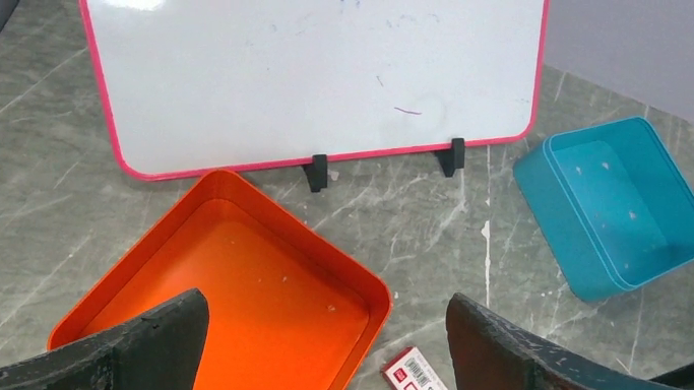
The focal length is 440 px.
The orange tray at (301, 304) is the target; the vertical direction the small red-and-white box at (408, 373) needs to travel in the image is up.
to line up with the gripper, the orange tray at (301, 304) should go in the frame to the right.
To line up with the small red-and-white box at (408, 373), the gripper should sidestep right.
